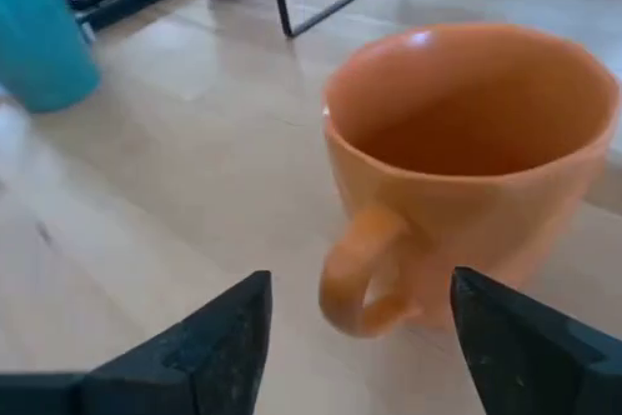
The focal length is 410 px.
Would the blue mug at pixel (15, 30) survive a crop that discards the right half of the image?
yes
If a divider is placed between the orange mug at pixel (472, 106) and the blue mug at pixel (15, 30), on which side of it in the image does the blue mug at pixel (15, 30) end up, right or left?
left
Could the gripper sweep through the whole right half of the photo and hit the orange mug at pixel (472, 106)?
yes
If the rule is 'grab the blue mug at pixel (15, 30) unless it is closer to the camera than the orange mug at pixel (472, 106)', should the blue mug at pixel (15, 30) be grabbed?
yes
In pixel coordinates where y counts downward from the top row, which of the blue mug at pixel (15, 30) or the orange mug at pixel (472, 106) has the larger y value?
the orange mug
